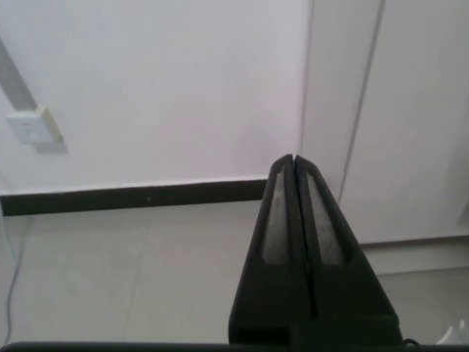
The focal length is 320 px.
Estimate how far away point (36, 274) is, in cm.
66.2
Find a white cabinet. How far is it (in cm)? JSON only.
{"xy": [425, 116], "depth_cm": 41.5}
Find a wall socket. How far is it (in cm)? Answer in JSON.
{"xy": [35, 124], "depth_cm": 59.1}
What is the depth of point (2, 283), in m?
0.65
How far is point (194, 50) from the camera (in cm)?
56.6
